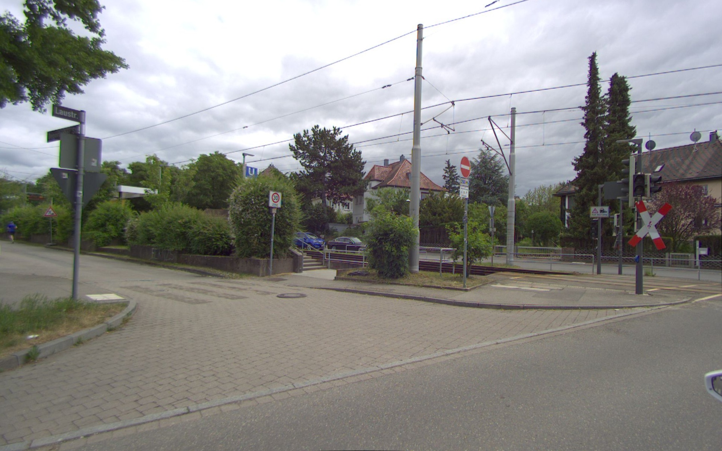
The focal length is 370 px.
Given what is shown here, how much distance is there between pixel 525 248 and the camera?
36.9m

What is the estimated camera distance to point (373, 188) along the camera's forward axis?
4843 cm

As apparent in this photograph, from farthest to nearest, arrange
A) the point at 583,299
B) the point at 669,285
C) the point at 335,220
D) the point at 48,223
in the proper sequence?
1. the point at 335,220
2. the point at 48,223
3. the point at 669,285
4. the point at 583,299

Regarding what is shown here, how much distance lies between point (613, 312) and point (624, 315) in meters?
0.22

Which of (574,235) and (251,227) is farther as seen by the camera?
(574,235)

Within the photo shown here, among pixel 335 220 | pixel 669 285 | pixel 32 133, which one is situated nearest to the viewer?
pixel 32 133

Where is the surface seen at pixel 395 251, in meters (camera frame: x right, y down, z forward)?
(1.03, 0.72, 11.87)

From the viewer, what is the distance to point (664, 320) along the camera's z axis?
6.83 metres

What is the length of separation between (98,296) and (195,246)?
9.57 metres

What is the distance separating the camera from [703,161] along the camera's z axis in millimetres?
35382

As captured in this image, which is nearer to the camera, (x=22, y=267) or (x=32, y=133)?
(x=32, y=133)

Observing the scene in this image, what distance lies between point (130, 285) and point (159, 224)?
9022 millimetres

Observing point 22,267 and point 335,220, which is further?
point 335,220

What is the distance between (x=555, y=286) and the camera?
1051 centimetres

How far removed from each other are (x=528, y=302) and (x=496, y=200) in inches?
1882

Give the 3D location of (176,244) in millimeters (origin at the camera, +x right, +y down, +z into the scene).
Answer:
(-8841, 723, 17439)

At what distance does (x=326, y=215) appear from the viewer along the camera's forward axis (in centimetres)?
4651

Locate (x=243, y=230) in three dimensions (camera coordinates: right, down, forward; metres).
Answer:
(-4.75, 0.08, 14.67)

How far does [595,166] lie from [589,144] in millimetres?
1836

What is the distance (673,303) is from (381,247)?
25.1 feet

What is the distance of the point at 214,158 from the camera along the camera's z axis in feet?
242

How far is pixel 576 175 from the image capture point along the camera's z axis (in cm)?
3015

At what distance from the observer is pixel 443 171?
57890 mm
